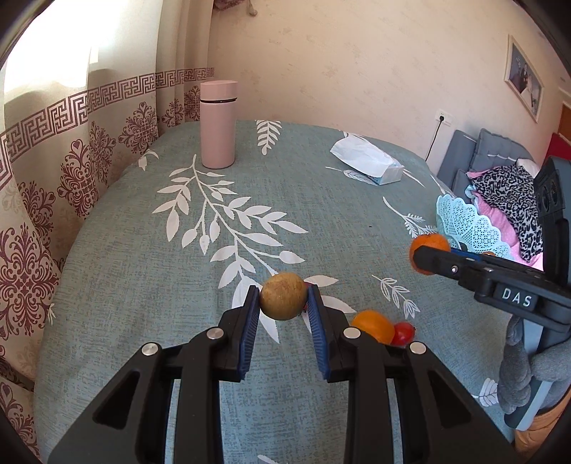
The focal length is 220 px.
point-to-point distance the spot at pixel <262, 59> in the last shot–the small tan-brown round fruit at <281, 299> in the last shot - 1.212m
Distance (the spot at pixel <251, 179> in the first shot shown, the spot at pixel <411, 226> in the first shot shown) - 0.286m
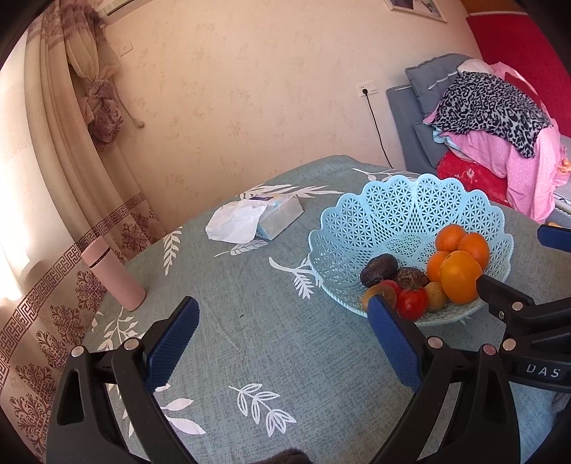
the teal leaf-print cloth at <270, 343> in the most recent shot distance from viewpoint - 0.208m
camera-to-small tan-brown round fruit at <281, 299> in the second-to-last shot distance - 0.110m
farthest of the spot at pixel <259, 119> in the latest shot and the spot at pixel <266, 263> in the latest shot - the spot at pixel <259, 119> in the latest shot
